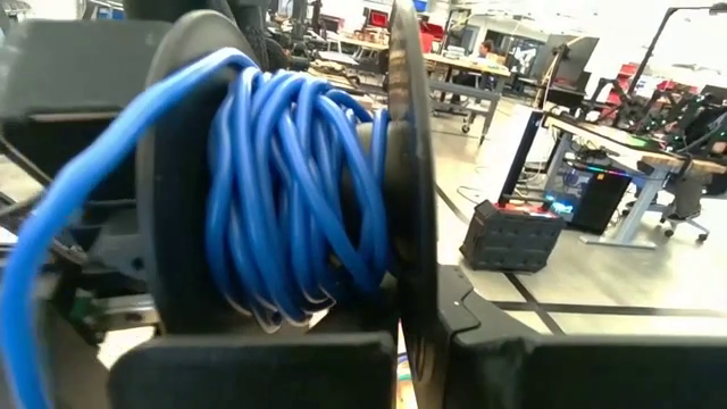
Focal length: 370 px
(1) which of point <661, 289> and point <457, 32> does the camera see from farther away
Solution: Out of point <661, 289> and point <457, 32>, the one further from the camera is point <457, 32>.
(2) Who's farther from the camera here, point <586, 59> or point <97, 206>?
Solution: Given point <586, 59> and point <97, 206>, the farther one from the lens is point <586, 59>.
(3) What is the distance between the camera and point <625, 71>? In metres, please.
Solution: From the viewpoint of this photo, point <625, 71> is 3.6 m away.
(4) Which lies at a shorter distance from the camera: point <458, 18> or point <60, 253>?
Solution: The nearer to the camera, of point <458, 18> and point <60, 253>, is point <60, 253>.
